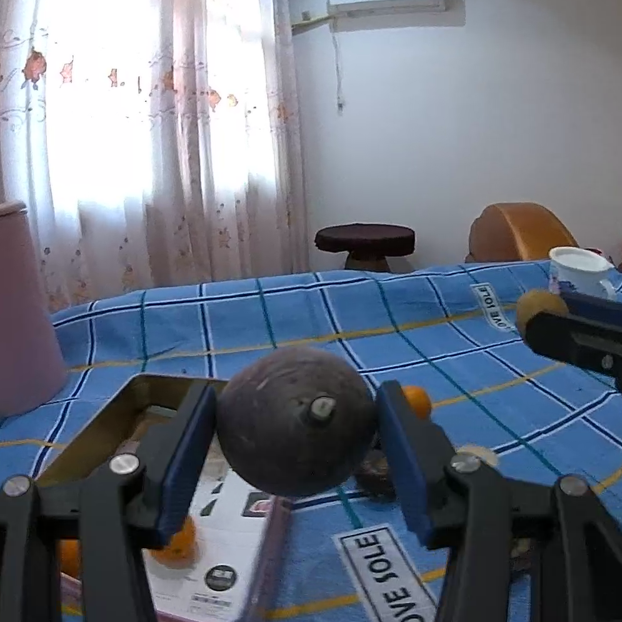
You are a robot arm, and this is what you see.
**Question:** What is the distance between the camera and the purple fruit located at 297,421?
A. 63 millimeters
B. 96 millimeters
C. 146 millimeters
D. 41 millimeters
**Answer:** B

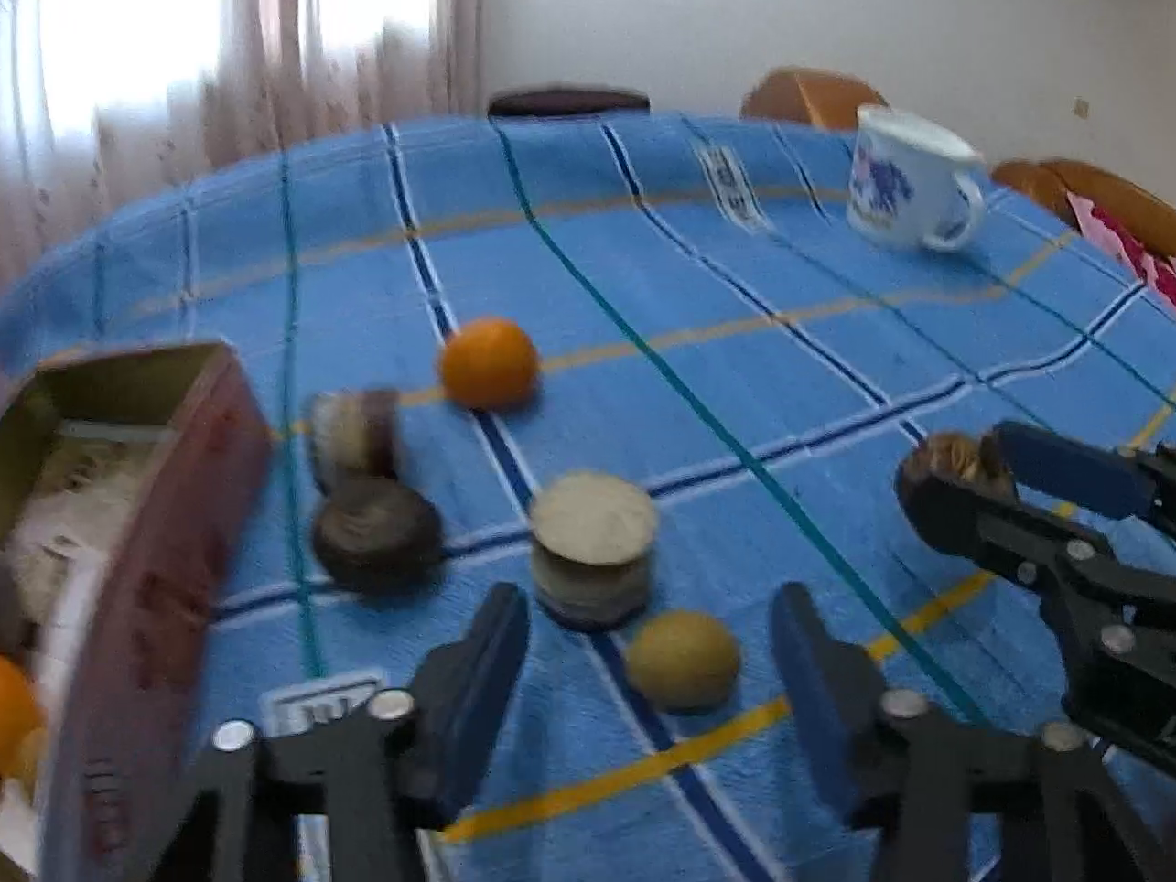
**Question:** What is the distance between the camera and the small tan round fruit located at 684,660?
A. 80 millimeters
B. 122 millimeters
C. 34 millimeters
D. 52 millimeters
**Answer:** B

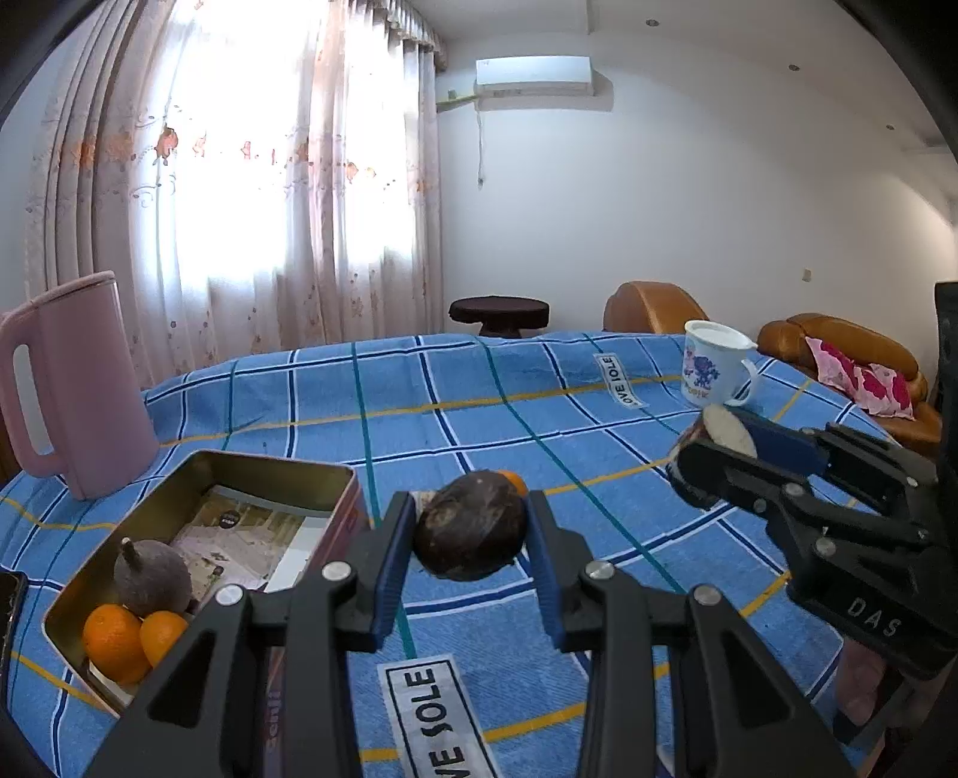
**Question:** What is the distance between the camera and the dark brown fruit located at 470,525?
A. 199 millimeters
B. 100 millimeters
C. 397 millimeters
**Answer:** B

